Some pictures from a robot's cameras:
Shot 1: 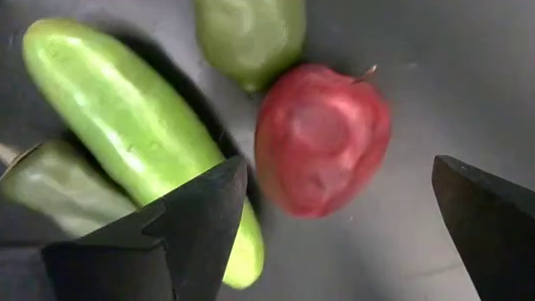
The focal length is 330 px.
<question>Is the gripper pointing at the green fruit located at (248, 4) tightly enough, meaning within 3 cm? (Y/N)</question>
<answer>N</answer>
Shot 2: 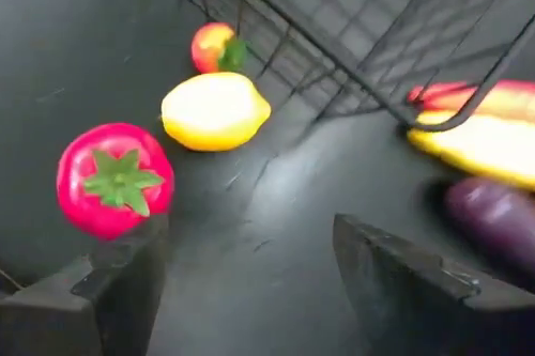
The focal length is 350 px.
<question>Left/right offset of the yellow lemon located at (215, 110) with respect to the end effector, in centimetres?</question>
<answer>1.4 cm to the left</answer>
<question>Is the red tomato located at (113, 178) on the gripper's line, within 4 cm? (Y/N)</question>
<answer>N</answer>
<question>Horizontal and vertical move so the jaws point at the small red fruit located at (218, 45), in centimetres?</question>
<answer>1.3 cm to the left / 5.3 cm up</answer>
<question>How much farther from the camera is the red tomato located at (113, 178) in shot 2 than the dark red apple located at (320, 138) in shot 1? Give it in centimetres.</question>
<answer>3.7 cm</answer>
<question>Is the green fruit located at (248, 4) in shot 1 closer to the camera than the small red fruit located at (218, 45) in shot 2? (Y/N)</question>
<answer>Y</answer>
